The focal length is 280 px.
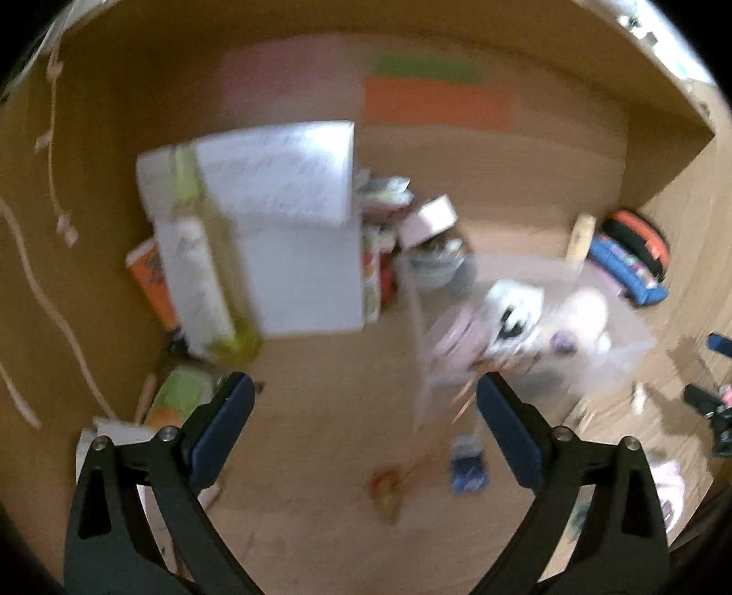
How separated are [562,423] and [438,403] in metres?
0.136

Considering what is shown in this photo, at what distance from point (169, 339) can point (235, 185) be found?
0.199 m

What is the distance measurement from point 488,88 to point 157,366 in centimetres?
53.6

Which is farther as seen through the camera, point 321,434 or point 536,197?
point 536,197

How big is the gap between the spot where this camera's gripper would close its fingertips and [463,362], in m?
0.107

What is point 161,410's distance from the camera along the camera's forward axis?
0.182 meters

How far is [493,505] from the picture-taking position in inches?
5.83

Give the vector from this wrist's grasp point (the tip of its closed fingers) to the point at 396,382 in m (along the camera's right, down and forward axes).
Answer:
(0.029, 0.046, 0.123)

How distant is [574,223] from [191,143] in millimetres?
584

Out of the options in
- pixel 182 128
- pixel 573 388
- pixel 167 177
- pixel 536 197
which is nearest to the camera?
pixel 167 177

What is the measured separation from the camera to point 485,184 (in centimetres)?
36.3

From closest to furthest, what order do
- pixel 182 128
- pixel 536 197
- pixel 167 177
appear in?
pixel 167 177
pixel 182 128
pixel 536 197

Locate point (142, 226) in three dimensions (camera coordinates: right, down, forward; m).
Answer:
(-0.229, -0.072, 0.215)

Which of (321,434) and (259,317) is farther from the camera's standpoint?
(259,317)

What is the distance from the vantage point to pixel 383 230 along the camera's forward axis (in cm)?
28.4

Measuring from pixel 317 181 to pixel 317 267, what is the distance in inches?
4.05

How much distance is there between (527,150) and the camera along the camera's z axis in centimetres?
33.4

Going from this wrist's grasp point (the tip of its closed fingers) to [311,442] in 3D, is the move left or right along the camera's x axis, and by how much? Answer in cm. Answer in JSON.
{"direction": "left", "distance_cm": 4.4}

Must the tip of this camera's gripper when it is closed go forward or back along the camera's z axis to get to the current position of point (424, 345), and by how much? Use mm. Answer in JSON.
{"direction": "forward", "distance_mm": 53}

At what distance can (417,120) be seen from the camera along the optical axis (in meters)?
0.306

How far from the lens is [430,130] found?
0.315 m

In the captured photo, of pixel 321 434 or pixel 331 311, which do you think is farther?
pixel 331 311

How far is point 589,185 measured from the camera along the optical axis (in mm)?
367

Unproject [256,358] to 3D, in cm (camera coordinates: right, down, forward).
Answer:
(-11.6, 6.6, 28.0)

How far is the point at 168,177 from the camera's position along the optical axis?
0.173 meters

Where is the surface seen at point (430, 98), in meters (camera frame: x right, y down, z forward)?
(0.082, -0.252, 0.288)

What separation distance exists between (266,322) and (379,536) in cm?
23.9
